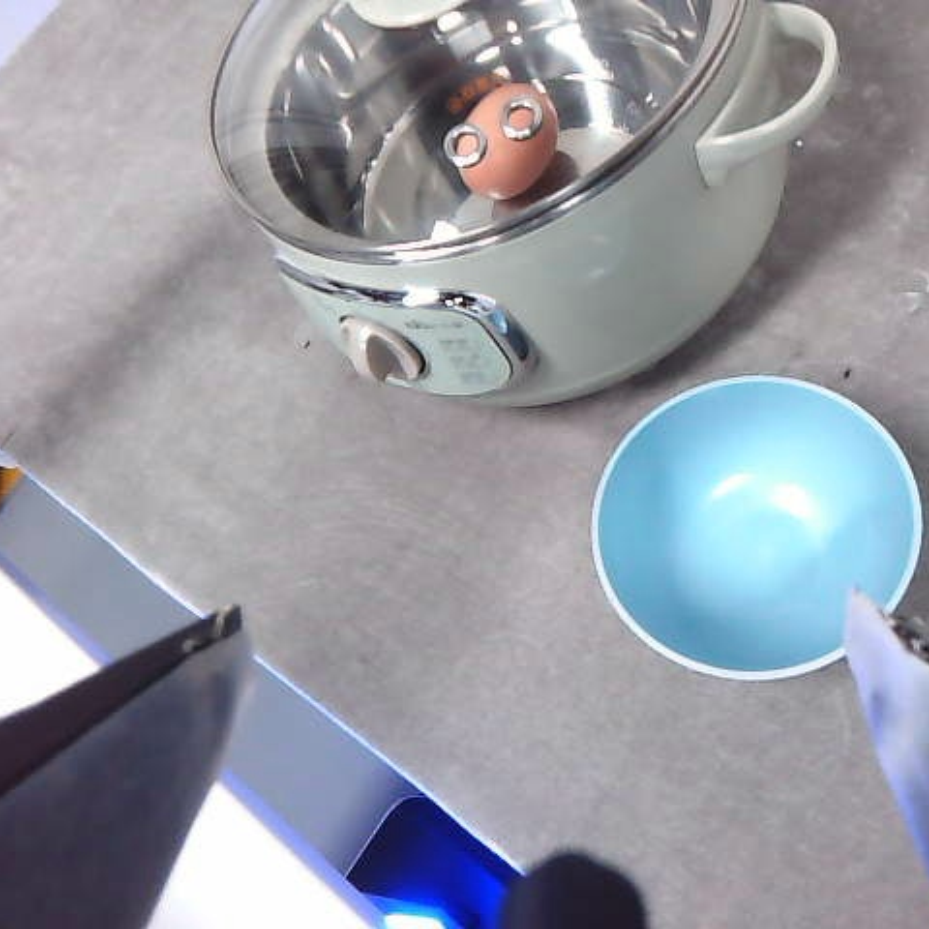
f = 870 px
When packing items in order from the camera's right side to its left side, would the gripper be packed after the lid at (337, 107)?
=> No
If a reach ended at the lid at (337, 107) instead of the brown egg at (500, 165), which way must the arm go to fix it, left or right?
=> Right
